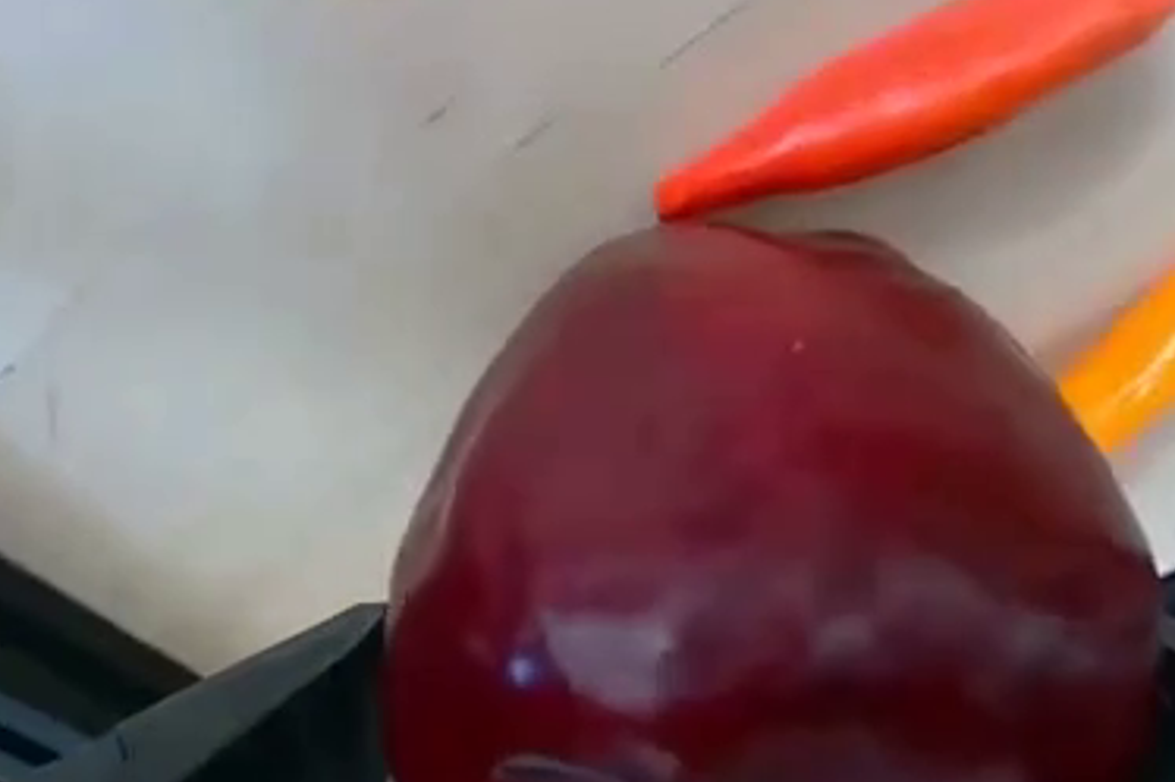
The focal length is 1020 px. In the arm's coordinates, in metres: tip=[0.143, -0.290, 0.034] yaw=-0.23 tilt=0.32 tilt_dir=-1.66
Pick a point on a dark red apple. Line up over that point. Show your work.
Dark red apple: at (777, 626)
Spot straight below the gripper: (760, 657)
Gap right in the image ≈ -0.003 m
Gap up in the image ≈ 0.029 m
Image right, in the arm's axes = (cos(yaw), sin(yaw)) = (cos(-0.23), sin(-0.23)) = (0.974, -0.228)
Image up, in the arm's axes = (-sin(yaw), cos(yaw)) = (0.228, 0.974)
Move = gap right · image right + gap up · image up = -0.003 · (0.974, -0.228) + 0.029 · (0.228, 0.974) = (0.004, 0.029) m
New position = tip + move = (0.143, -0.290) + (0.004, 0.029) = (0.147, -0.261) m
Length of the move = √(0.004² + 0.029²) = 0.029 m
Lined up to begin with (within 0.02 m)? 0.029 ≥ 0.02, so no
